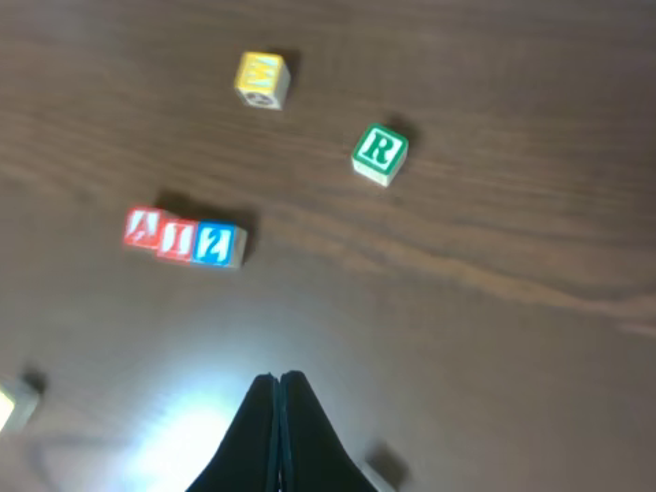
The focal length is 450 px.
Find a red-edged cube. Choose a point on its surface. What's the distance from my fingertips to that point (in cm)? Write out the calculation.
Where the fingertips would meet: at (272, 406), depth ≈ 9.5 cm
Red-edged cube: at (178, 230), depth ≈ 33.4 cm
Forward = object depth − fingertip depth = 33.4 − 9.5 = 23.9 cm
Right of the fingertips ≈ -7.1 cm
Down from the fingertips ≈ -4.5 cm
Distance = √(forward² + right² + down²) = √(23.9² + (-7.1)² + (-4.5)²) = 25.3 cm
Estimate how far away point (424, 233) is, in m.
0.320
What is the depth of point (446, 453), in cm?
30.0
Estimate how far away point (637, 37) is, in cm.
30.0
